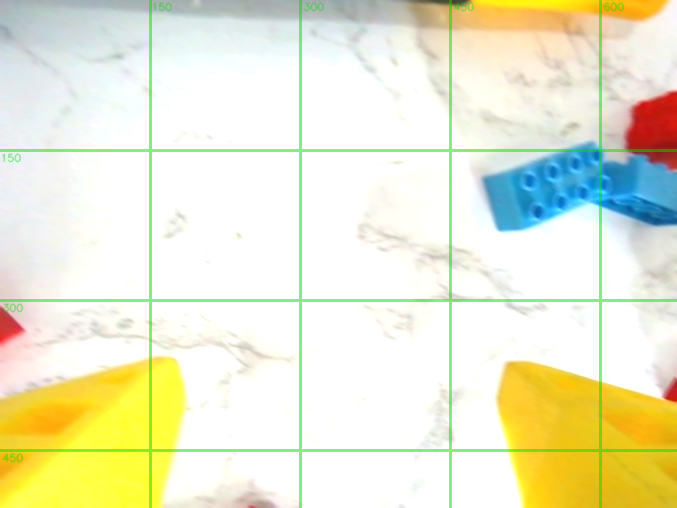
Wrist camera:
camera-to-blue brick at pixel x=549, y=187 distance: 21.2 cm.
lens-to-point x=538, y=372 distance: 8.3 cm.
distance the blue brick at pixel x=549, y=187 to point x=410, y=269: 8.3 cm.
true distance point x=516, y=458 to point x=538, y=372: 1.9 cm.
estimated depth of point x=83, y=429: 6.4 cm.
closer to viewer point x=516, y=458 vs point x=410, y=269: Point x=516, y=458.
